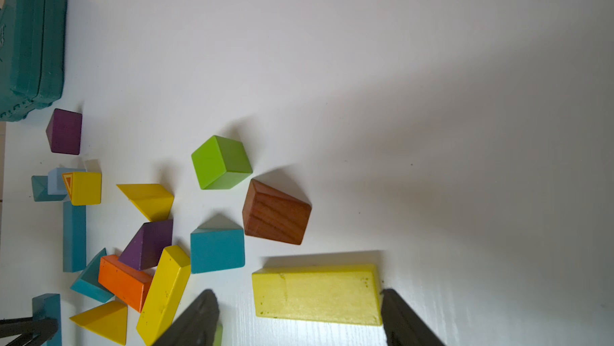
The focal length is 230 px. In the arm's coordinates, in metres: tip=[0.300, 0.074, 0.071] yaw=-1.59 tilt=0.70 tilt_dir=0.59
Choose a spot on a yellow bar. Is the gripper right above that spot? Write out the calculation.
Yellow bar: pixel (317, 302)
Where the gripper would land: (333, 268)
Error right in the image ≈ -0.010 m
Error up in the image ≈ -0.021 m
Image right, in the arm's axes = (cos(yaw), sin(yaw)) = (cos(-1.59), sin(-1.59)) = (-0.019, -1.000)
Image up, in the arm's axes = (-sin(yaw), cos(yaw)) = (1.000, -0.019)
Move = error right × image right + error up × image up = -0.010 × (-0.019, -1.000) + (-0.021) × (1.000, -0.019) = (-0.021, 0.010) m
Target = tip + move = (0.300, 0.074) + (-0.021, 0.010) = (0.279, 0.084) m
Length of the move = √((-0.021)² + 0.010²) = 0.023 m
Lined up (within 0.02 m)? 0.023 ≥ 0.02, so no
